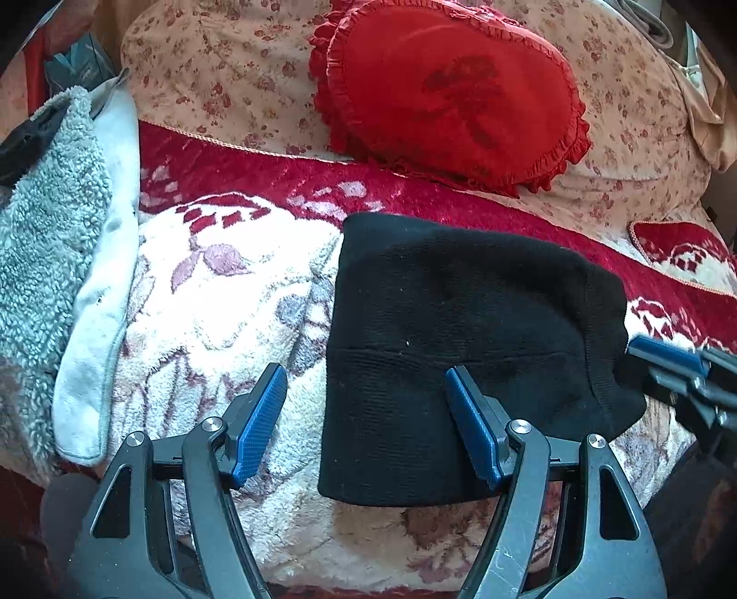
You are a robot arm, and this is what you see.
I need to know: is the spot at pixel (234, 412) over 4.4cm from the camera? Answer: yes
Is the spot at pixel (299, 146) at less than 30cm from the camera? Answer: no
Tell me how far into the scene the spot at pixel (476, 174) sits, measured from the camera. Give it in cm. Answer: 34.5cm
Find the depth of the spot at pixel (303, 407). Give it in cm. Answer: 15.5cm
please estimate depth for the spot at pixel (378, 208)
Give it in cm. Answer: 25.6cm
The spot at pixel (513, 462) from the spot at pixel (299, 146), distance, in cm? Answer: 48.1cm
